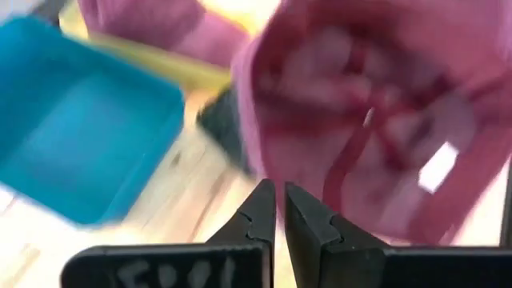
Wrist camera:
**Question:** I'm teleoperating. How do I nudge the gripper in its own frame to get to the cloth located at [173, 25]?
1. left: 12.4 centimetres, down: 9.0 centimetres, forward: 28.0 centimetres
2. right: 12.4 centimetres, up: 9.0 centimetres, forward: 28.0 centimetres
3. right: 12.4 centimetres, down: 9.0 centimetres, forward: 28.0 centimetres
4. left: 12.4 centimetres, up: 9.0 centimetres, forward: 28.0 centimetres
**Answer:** 4.

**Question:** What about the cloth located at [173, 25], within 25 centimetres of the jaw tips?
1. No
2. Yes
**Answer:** 1.

